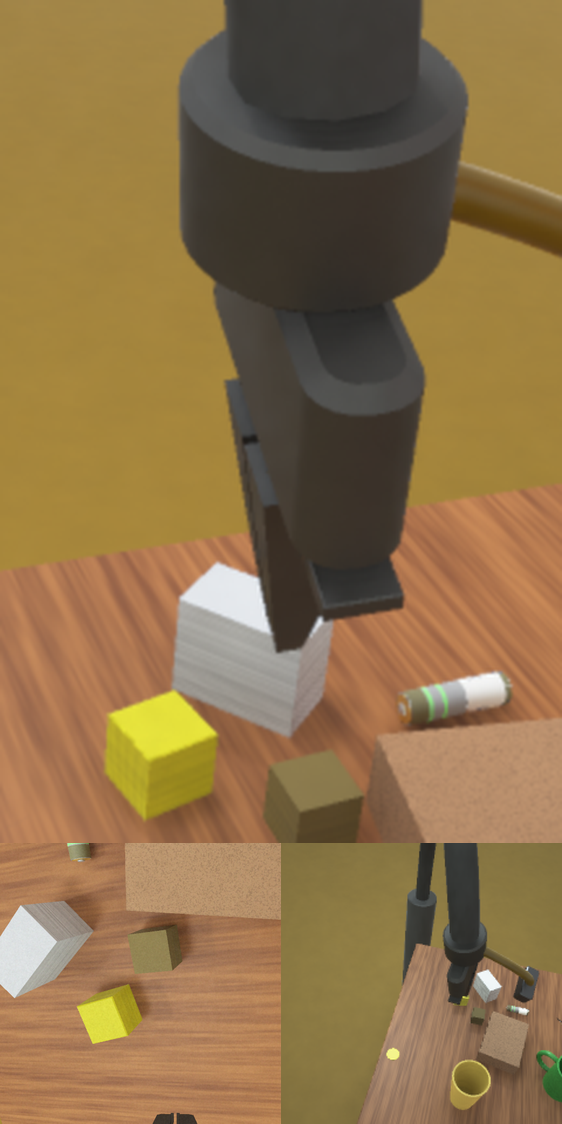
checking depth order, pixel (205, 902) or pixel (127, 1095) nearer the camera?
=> That would be pixel (205, 902).
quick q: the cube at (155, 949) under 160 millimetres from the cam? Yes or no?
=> No
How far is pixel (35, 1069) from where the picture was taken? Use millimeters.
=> I'd say 320 millimetres.
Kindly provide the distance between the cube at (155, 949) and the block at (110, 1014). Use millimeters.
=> ~58 millimetres
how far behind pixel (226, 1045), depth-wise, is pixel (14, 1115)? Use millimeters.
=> By about 106 millimetres.
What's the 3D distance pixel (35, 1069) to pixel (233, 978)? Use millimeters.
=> I get 205 millimetres.
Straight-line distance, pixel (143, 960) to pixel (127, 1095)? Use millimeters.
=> About 135 millimetres.
